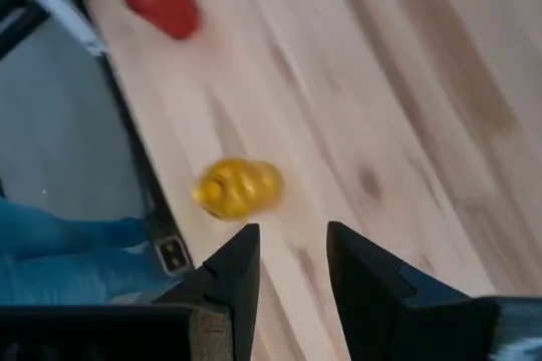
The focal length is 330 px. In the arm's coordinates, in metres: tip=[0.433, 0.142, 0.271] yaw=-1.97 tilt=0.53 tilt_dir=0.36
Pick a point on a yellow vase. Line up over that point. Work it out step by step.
Yellow vase: at (238, 190)
Where the gripper would land: (365, 201)
Error right in the image: about -0.104 m
Error up in the image: about 0.013 m
Image right, in the arm's axes = (cos(yaw), sin(yaw)) = (cos(-1.97), sin(-1.97)) = (-0.389, -0.921)
Image up, in the arm's axes = (-sin(yaw), cos(yaw)) = (0.921, -0.389)
Move = error right * image right + error up * image up = -0.104 * (-0.389, -0.921) + 0.013 * (0.921, -0.389) = (0.052, 0.091) m
New position = tip + move = (0.433, 0.142) + (0.052, 0.091) = (0.485, 0.233) m
Length of the move = sqrt(0.052^2 + 0.091^2) = 0.105 m
Lined up before moving (within 0.02 m)? 0.105 >= 0.02, so no
